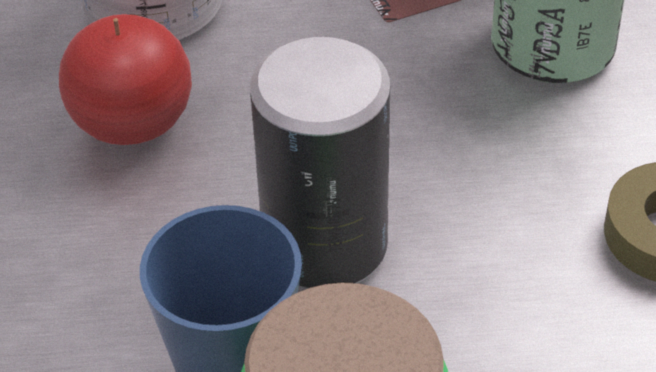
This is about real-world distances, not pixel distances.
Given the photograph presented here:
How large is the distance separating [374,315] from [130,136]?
0.24 meters

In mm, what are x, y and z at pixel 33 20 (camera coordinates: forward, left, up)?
(907, 182, 102)

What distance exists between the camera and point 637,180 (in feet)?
2.56

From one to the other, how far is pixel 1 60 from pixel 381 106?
11.88 inches

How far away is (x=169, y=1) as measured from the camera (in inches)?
33.89

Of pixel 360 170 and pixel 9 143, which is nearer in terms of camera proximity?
pixel 360 170

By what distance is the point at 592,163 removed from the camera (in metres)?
0.82

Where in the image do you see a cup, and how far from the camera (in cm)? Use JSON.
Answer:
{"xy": [216, 283], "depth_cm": 71.3}

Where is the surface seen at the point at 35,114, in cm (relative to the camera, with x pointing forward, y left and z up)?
(85.2, 17.0, 4.1)

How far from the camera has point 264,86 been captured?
687 mm

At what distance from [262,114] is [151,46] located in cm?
13.8

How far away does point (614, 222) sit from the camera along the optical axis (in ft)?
2.50

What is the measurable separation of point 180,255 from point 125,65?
0.14m

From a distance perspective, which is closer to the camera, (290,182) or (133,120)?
(290,182)

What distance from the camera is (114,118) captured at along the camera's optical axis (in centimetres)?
79.2

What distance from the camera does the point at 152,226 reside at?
79.1 cm

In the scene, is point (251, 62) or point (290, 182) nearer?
point (290, 182)

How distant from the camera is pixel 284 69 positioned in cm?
69.4
